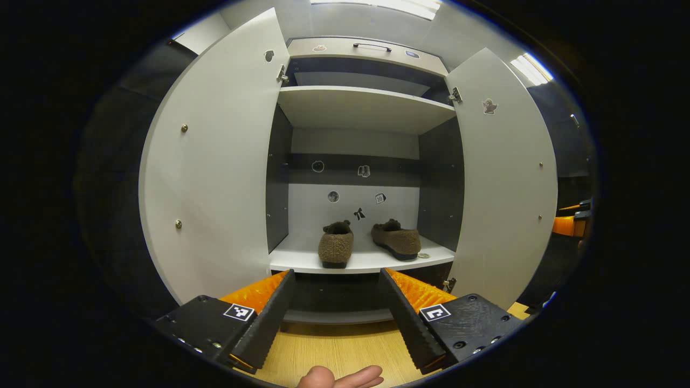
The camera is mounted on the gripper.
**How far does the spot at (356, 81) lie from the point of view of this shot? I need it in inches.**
17.9 inches.

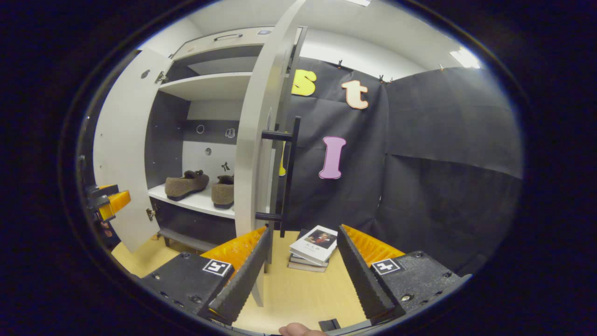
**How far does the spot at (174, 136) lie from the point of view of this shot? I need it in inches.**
19.5 inches.

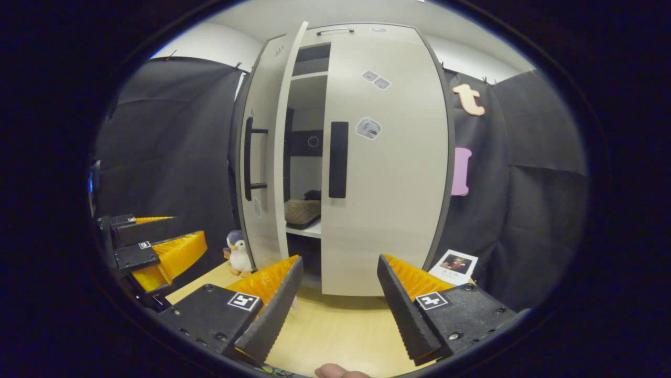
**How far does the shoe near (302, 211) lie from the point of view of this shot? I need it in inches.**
19.2 inches.

